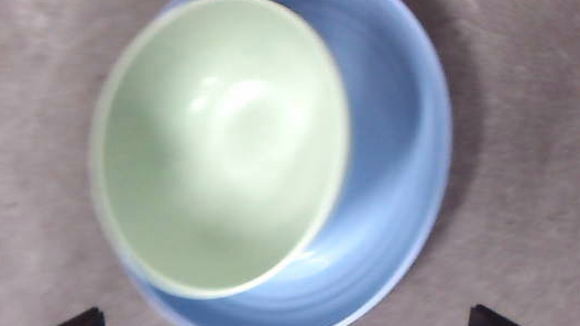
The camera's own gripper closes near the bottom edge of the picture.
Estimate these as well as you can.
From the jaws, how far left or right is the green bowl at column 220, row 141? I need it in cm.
left: 3.9
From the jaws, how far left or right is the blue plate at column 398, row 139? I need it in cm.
right: 5.6
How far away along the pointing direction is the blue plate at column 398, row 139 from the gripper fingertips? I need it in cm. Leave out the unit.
14.1
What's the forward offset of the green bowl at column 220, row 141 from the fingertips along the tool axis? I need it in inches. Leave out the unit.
7.2
